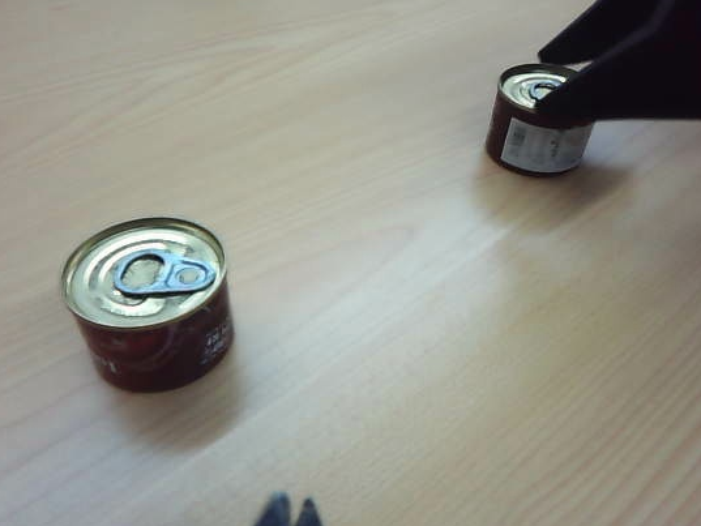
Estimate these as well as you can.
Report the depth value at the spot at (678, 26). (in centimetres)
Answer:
I'd estimate 24.3 cm.
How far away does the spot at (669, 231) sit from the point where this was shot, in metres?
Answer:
Depth: 0.291 m.
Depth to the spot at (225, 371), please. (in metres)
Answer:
It's about 0.223 m away.
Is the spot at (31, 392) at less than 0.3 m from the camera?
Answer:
Yes
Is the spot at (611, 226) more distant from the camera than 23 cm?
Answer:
Yes
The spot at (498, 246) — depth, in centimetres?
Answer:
Roughly 28.0 cm.
